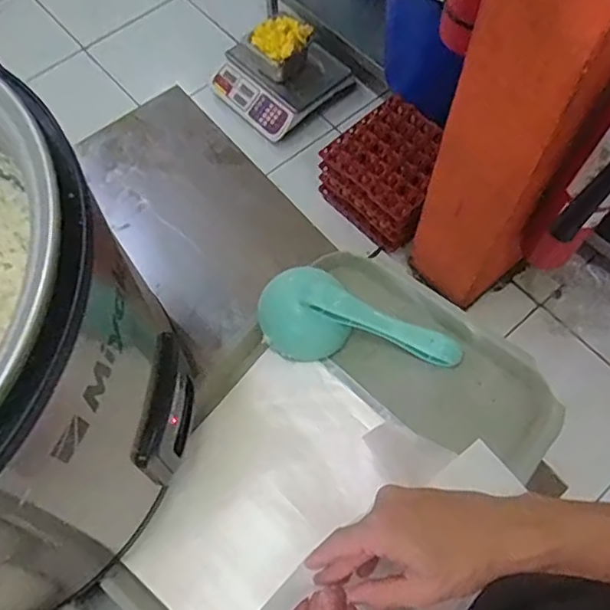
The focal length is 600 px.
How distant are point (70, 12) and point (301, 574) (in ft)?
7.47

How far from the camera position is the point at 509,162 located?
1.12 metres

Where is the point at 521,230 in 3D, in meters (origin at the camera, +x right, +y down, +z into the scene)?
(0.465, -0.160, 1.290)

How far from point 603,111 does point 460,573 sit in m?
0.80

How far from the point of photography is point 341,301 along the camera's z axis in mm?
580

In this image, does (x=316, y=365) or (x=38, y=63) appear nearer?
(x=316, y=365)

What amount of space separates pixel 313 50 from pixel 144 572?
1621mm

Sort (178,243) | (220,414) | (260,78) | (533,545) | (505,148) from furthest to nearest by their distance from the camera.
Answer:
(260,78) > (505,148) > (178,243) > (220,414) > (533,545)

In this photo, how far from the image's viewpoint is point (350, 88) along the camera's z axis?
1847 millimetres

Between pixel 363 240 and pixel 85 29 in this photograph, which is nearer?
pixel 363 240

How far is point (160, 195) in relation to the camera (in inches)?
28.41

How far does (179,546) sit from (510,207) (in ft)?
3.20

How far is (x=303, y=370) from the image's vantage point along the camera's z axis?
61.2 centimetres

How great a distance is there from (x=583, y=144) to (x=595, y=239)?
53.4 cm

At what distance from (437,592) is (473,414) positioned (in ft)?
0.77

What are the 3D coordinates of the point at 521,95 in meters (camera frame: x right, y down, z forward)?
(0.351, -0.340, 0.975)

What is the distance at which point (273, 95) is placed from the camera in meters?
1.79

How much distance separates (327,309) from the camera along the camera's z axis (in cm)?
57.9

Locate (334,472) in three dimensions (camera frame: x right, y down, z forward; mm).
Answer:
(27, 155, 558)

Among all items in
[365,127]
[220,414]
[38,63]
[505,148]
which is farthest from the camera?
[38,63]

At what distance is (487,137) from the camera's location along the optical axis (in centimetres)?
110.8

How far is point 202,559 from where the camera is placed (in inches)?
21.19
